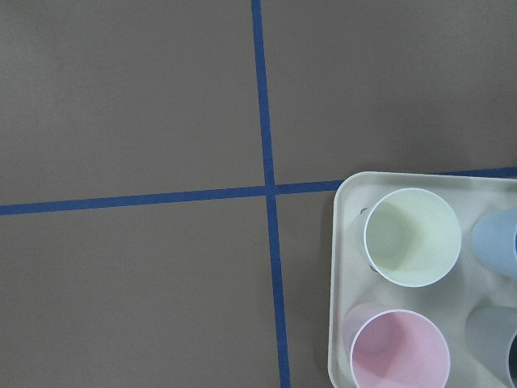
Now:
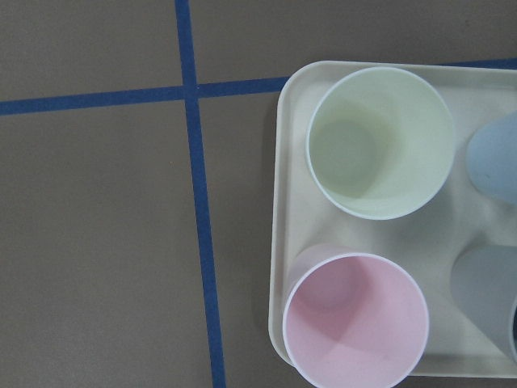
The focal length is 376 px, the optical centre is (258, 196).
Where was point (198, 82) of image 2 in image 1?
[275, 184]
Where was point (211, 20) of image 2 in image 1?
[285, 142]
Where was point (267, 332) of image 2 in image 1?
[326, 371]
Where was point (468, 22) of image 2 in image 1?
[467, 143]
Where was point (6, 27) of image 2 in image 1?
[143, 145]
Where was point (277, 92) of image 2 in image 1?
[332, 191]
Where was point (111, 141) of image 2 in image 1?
[213, 225]
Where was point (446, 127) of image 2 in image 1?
[455, 226]
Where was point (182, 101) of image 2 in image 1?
[264, 196]
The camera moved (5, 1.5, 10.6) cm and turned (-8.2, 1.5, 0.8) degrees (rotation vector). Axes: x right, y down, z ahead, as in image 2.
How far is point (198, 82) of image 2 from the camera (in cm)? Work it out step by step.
Match in image 1: (275, 184)
Lens distortion: small
Without the rotation = (275, 184) rotated by (8.2, -1.5, -0.8) degrees = (265, 129)
Shift in x = 265 - 198 = 67 px
Pixels from centre = 265 - 258 = 7 px
Depth = (focal length * move right - pixels from centre * move ahead) / shift = (376 * 5 - 7 * 10.6) / 67 = (1880 - 74.2) / 67 = 1805.8 / 67 = 27.0 cm
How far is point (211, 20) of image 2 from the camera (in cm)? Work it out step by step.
Match in image 1: (285, 142)
Lens distortion: small
Without the rotation = (285, 142) rotated by (8.2, -1.5, -0.8) degrees = (275, 85)
Shift in y = 85 - 20 = 65 px
Pixels from centre = 85 - 196 = -111 px
Depth = (focal length * move down - pixels from centre * move ahead) / shift = (376 * 1.5 - (-111) * 10.6) / 65 = (564 - (-1176.6)) / 65 = 1740.6 / 65 = 26.8 cm
